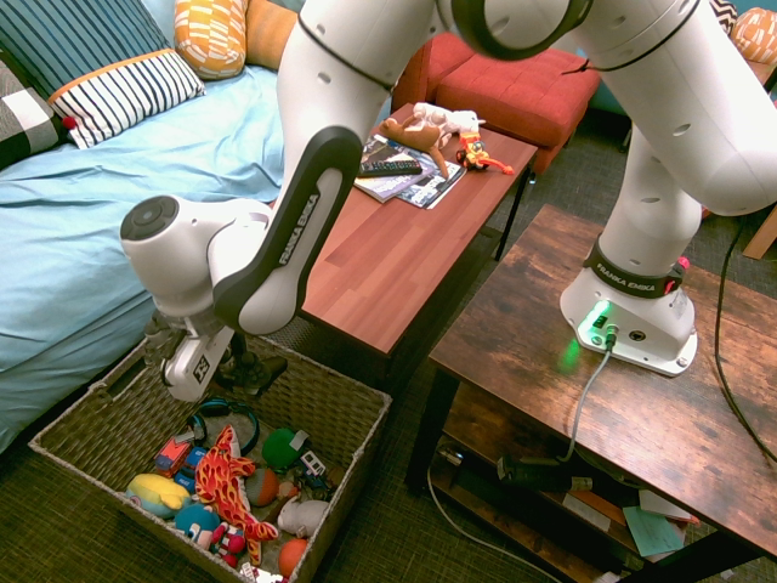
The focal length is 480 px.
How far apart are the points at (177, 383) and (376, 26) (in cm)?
48.1
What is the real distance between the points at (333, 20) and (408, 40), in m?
0.070
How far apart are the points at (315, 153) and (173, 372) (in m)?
0.349
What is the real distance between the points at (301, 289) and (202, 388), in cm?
24.4
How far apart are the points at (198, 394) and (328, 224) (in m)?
0.326
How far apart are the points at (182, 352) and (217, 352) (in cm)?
7.0
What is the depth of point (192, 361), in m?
0.621
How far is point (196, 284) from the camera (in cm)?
56.8
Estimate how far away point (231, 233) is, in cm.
54.7
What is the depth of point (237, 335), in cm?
75.1
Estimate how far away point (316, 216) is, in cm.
47.9
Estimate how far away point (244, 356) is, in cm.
78.8
